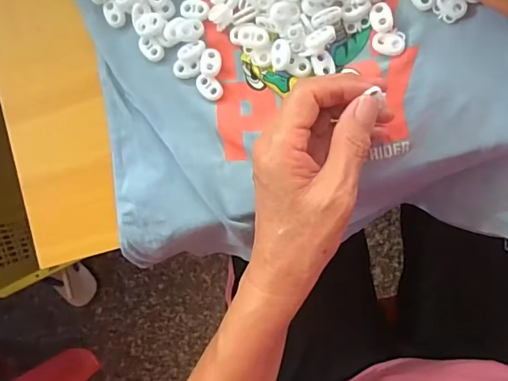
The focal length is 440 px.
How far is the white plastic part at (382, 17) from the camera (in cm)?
31.2
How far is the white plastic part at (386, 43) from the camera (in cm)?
31.4
